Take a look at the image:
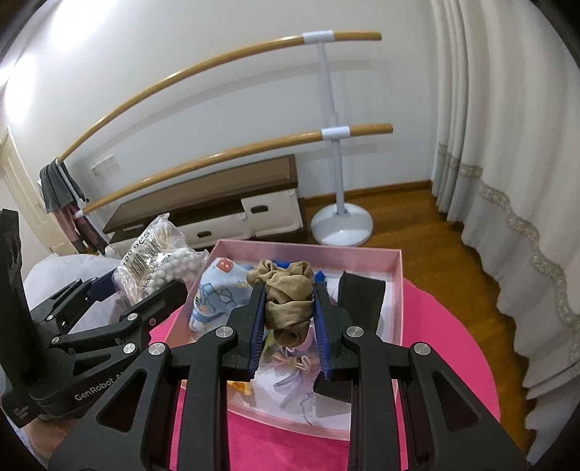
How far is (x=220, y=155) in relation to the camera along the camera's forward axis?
0.983m

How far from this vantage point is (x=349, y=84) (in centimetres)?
98.0

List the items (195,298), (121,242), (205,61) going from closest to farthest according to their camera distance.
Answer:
(195,298) < (205,61) < (121,242)

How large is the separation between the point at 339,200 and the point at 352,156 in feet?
1.153

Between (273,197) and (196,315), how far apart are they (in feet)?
2.938

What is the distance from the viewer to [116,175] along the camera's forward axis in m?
1.246

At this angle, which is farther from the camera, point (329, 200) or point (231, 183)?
point (329, 200)

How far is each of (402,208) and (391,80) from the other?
0.856m

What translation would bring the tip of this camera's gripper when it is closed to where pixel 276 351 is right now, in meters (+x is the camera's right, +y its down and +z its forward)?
(-0.013, 0.102, 0.108)

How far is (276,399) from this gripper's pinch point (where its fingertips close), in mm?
176

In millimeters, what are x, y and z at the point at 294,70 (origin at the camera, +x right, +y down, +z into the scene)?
(39, -829, 913)

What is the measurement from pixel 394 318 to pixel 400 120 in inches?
51.42

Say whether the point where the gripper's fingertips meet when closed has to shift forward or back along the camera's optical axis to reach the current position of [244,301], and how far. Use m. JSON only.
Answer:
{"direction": "forward", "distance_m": 0.145}

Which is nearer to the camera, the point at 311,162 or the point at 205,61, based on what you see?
the point at 205,61

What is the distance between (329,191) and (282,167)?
0.412 metres

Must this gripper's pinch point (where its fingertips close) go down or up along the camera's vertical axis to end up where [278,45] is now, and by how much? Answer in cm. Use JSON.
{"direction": "up", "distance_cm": 79.8}

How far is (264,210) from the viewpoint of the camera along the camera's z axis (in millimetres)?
1173

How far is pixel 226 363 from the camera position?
6.6 cm

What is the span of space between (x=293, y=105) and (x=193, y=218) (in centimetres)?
83.1

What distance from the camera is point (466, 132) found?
0.767 m

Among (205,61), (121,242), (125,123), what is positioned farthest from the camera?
(121,242)

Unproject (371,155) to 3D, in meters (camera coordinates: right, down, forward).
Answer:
(0.542, -0.503, 1.297)

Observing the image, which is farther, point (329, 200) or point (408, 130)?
point (329, 200)

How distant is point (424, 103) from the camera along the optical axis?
1011 mm

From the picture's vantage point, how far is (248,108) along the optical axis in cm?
105.4

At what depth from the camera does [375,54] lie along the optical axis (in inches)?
33.03

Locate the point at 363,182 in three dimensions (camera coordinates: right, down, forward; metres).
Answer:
(0.525, -0.356, 1.447)
